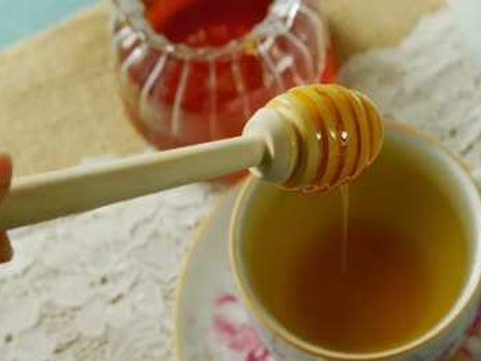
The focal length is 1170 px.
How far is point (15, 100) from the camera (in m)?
0.477
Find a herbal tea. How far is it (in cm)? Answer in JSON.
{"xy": [360, 265], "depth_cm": 40.9}
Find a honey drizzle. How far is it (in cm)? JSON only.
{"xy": [345, 224], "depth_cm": 40.8}
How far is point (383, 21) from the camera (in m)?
0.472
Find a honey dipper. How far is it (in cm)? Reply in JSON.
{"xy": [267, 146], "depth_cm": 30.4}
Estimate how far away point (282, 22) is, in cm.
42.7
